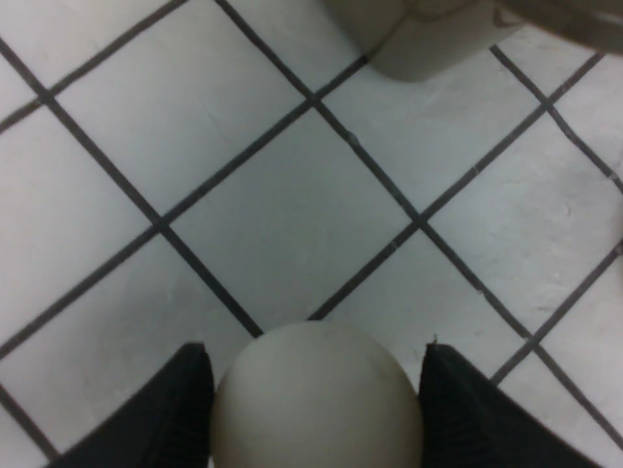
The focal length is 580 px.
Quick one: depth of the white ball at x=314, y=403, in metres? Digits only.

0.097

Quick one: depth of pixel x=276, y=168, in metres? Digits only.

0.142

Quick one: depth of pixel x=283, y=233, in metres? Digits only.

0.139

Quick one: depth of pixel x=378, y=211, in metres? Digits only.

0.144

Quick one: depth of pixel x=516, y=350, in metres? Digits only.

0.142

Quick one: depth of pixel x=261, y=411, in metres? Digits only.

0.098

